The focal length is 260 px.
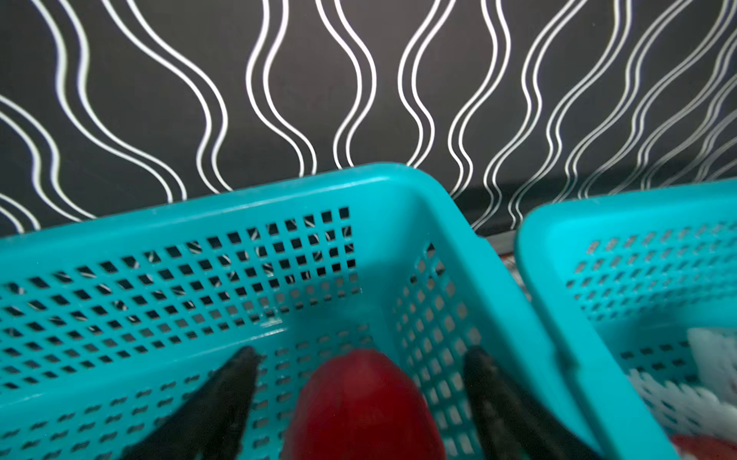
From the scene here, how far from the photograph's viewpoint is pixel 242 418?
8.7 centimetres

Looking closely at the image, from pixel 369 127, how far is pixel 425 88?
0.040 meters

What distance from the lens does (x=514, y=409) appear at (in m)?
0.075

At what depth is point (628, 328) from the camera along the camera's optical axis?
0.605ft

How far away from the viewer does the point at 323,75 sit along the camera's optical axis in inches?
5.48

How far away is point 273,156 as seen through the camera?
0.536 ft

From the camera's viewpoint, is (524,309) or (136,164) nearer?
(524,309)

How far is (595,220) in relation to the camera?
11.8 centimetres

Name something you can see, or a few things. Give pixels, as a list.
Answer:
- bare apple (359, 406)

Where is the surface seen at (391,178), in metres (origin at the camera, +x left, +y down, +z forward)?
(-0.015, -0.020, 0.142)

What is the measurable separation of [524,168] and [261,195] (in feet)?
0.701

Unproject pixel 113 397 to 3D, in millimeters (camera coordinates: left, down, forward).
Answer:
(163, 111, 169)

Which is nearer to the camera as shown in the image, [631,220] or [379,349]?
[631,220]

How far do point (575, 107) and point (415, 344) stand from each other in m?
0.198

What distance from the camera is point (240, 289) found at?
17.1 cm

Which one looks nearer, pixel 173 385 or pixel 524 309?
pixel 524 309

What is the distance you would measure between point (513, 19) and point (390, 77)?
0.237ft

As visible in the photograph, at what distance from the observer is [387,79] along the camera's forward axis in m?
0.148
